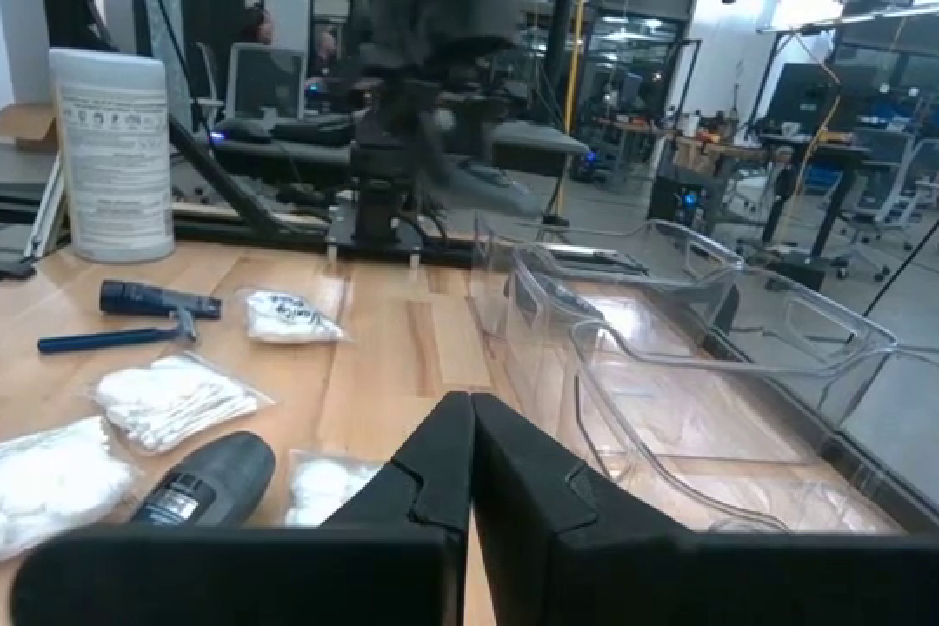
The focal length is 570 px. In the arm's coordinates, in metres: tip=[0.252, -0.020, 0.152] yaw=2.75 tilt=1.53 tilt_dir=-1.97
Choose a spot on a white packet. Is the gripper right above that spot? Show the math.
White packet: pixel (164, 400)
Where the gripper would land: below the image
Gap right in the image: about -0.160 m
Gap up in the image: about 0.220 m
Image right, in the arm's axes = (cos(yaw), sin(yaw)) = (cos(2.75), sin(2.75)) = (-0.924, 0.382)
Image up, in the arm's axes = (-sin(yaw), cos(yaw)) = (-0.382, -0.924)
Move = gap right * image right + gap up * image up = -0.160 * (-0.924, 0.382) + 0.220 * (-0.382, -0.924) = (0.064, -0.264) m
New position = tip + move = (0.252, -0.020) + (0.064, -0.264) = (0.316, -0.284) m
Distance to move = sqrt(0.064^2 + (-0.264)^2) = 0.272 m
Lined up (within 0.02 m)? 0.272 >= 0.02, so no
